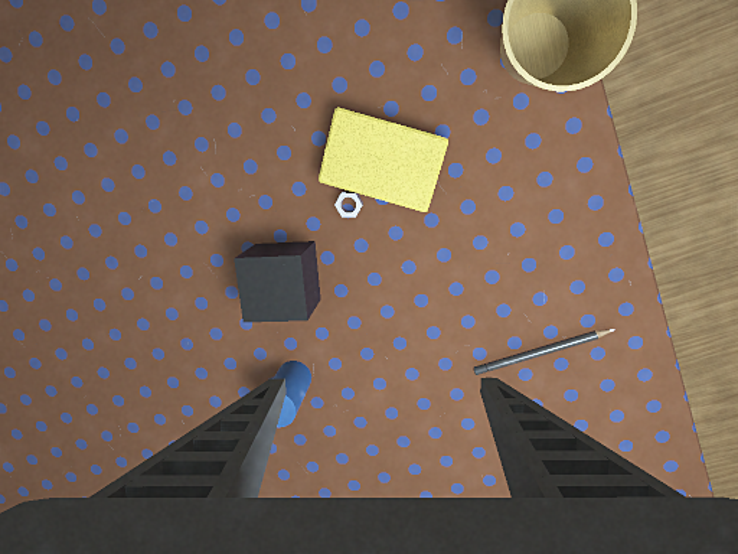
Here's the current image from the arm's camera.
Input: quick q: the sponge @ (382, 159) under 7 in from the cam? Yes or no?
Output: No
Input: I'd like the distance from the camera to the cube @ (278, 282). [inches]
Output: 15.8
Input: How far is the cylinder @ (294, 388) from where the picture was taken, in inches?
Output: 17.1
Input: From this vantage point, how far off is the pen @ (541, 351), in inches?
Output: 17.4
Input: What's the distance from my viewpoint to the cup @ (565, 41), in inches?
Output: 14.9
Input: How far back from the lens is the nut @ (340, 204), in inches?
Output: 16.7
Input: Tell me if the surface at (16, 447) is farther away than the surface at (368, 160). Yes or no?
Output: Yes
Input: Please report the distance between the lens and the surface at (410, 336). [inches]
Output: 18.0
